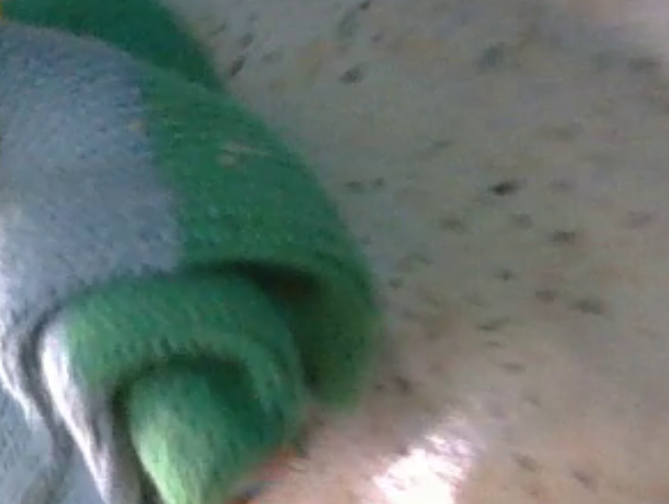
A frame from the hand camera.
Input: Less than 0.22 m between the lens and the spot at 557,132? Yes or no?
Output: yes
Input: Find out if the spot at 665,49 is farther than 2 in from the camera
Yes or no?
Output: yes
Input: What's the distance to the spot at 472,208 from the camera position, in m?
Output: 0.114
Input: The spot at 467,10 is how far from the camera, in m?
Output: 0.114
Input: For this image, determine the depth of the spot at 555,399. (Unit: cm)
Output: 10.8
